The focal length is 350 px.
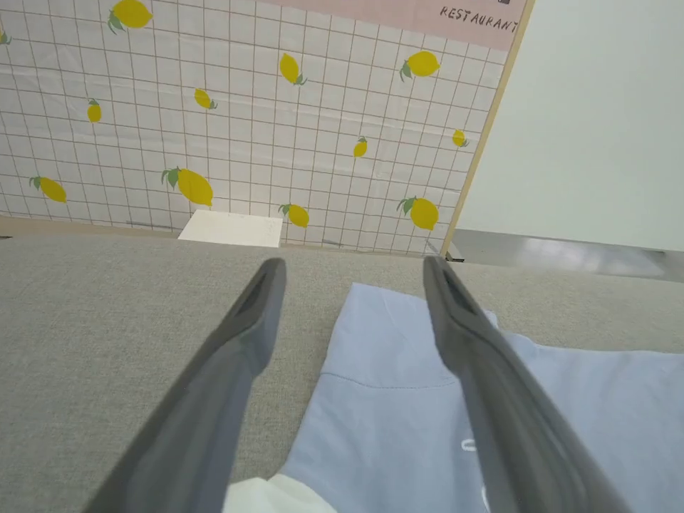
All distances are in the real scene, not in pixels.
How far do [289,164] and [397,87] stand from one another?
305mm

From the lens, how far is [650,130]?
3.382 ft

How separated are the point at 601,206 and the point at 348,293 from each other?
1221 millimetres

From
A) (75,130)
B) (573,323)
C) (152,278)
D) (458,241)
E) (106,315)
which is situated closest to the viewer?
(106,315)

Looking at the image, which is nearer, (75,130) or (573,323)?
(573,323)

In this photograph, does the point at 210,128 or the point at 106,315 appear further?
the point at 210,128

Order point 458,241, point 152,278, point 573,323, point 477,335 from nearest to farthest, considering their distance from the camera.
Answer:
point 477,335, point 152,278, point 573,323, point 458,241

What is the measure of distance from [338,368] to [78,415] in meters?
0.171

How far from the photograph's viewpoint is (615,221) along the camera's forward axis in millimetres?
1218

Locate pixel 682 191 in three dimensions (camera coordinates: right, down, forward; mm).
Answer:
(1184, -226, 1175)

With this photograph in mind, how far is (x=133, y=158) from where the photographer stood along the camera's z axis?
804 millimetres

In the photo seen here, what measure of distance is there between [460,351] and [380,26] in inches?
31.07

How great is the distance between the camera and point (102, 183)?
832 millimetres

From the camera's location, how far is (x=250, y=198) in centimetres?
88.6

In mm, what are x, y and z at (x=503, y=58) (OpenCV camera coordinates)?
(357, -439, 753)

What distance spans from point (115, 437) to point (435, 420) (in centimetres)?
20.4

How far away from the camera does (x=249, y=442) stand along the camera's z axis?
0.708 feet

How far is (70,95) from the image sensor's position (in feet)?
2.340

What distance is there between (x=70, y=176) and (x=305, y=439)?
91.7 cm

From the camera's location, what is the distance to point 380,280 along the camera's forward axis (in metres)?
0.381

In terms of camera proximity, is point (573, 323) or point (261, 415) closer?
point (261, 415)

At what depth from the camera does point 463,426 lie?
9.68 inches

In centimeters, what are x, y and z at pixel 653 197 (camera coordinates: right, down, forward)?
(107.2, -20.5, 117.5)
